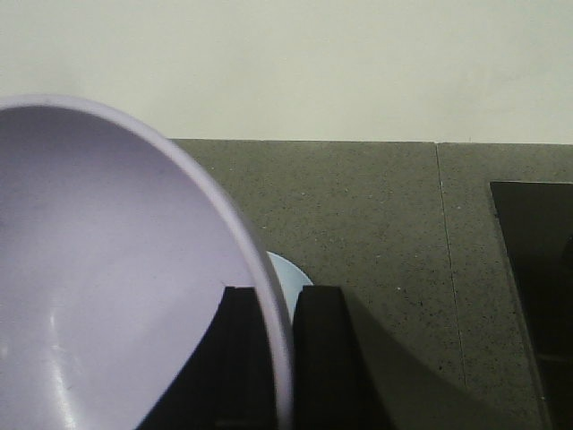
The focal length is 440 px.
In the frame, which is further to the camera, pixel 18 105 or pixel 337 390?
pixel 18 105

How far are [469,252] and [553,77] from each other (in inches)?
10.98

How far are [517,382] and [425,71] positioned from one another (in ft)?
1.328

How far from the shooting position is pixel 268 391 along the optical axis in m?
0.080

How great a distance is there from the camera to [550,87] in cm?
59.2

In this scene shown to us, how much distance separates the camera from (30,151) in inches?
5.19

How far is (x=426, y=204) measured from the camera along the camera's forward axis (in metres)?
0.558

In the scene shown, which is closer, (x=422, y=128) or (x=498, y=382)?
(x=498, y=382)

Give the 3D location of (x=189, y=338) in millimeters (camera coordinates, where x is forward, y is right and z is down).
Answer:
(150, -33, 46)

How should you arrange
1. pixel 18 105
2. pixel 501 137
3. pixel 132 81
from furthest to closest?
1. pixel 132 81
2. pixel 501 137
3. pixel 18 105

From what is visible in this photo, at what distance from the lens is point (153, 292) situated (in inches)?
6.09

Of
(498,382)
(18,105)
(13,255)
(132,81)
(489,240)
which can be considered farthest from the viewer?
(132,81)

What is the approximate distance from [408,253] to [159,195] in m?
0.403

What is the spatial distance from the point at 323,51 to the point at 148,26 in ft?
0.849

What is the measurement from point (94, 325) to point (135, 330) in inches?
0.63

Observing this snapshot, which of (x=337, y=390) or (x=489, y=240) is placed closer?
(x=337, y=390)

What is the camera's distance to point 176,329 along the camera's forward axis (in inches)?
5.99

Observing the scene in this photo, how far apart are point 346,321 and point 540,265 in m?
0.439

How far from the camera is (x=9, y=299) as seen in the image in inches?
6.12

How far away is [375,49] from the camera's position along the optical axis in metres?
0.606

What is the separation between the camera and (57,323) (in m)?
0.161

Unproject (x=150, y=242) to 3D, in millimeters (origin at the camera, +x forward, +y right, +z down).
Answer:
(151, -46, 14)

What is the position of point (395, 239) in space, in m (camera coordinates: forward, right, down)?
(0.516, 0.125, 0.045)
